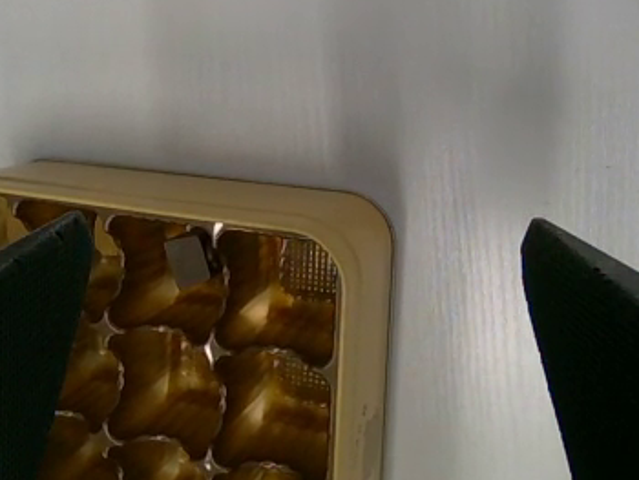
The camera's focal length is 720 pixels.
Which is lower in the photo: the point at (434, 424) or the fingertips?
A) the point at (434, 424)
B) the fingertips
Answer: A
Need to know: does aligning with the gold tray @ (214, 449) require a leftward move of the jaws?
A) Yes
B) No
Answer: A
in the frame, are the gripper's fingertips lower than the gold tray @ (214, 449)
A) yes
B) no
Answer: B
